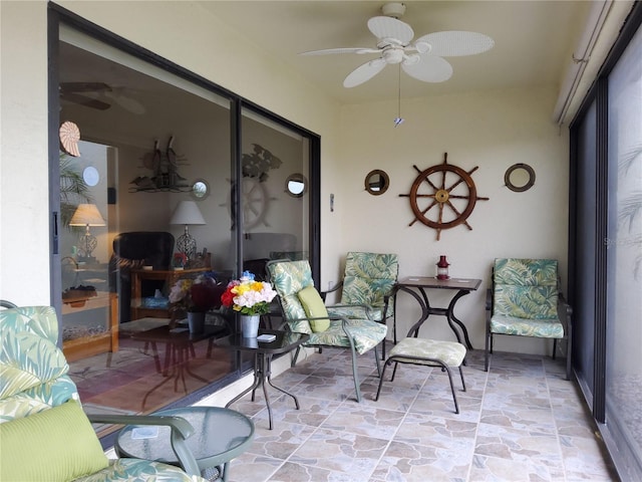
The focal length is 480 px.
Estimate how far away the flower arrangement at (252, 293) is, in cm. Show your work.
Edge pixels: (226, 287), (268, 308)
Real size ≈ 30.0 cm
Size in pixels = √((268 - 226)² + (308 - 287)²) = 47 px
Distance = focal length × real size / size in pixels = 480 × 30.0 / 47 = 306.4 cm
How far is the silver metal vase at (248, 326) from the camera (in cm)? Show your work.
Edge pixels: (249, 315), (249, 339)
Real size ≈ 15.4 cm
Size in pixels = 339 - 315 = 24 px
Distance = focal length × real size / size in pixels = 480 × 15.4 / 24 = 308.0 cm
